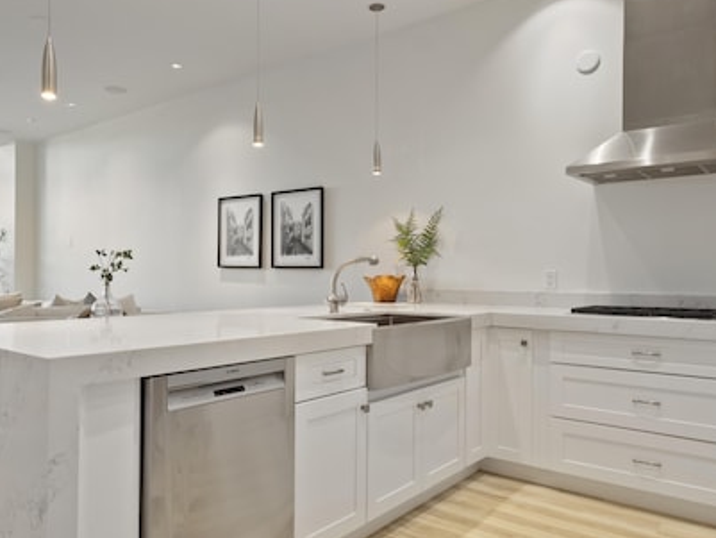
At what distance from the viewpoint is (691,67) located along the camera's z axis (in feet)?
10.4

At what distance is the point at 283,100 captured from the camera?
5313mm

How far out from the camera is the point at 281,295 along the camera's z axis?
5.38 metres

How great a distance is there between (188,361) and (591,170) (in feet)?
8.22

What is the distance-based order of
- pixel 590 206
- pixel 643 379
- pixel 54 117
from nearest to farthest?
pixel 643 379 < pixel 590 206 < pixel 54 117

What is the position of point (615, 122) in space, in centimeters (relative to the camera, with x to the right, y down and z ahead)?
(154, -88, 365)

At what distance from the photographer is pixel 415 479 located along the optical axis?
2.75 m

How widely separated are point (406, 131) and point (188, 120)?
287 centimetres

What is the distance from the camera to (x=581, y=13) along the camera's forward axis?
3.78 m

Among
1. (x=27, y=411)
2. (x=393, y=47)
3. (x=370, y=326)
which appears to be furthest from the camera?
(x=393, y=47)

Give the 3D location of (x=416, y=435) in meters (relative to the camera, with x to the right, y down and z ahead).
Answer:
(0.27, 0.78, 2.77)

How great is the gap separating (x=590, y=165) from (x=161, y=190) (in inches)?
190

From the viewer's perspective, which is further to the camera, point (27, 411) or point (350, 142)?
point (350, 142)

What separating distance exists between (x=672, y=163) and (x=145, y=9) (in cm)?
361

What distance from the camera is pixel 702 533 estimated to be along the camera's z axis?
2.77 meters

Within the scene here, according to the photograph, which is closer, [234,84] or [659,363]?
[659,363]

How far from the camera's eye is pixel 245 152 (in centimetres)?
567

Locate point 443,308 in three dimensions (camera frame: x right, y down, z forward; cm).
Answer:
(53, 25, 375)

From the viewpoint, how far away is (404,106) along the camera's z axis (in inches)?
179

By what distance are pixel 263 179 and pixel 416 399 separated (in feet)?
10.9

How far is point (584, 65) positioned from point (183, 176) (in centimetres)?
421

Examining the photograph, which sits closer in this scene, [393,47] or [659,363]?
[659,363]

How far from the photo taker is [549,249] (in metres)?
3.88
